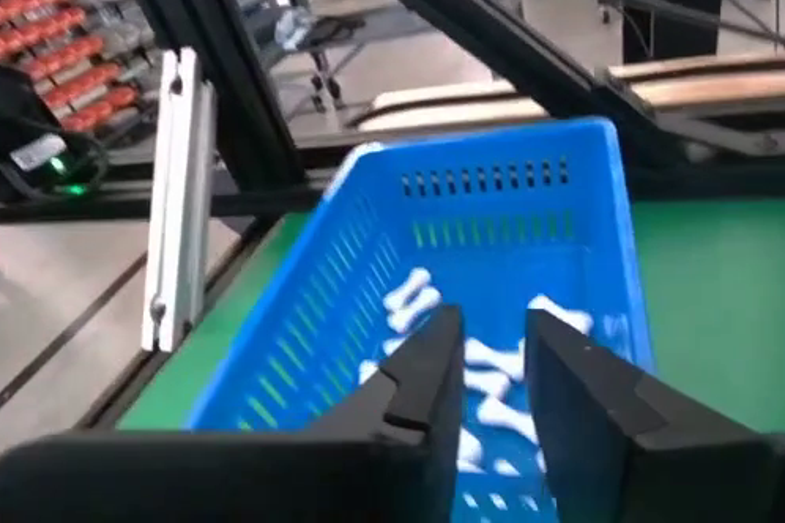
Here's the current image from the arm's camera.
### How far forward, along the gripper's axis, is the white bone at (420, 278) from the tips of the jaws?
Around 11.5 cm forward.

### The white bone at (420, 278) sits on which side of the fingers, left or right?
The answer is left.

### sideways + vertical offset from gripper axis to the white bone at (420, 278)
It's 2.4 cm left and 4.2 cm down.

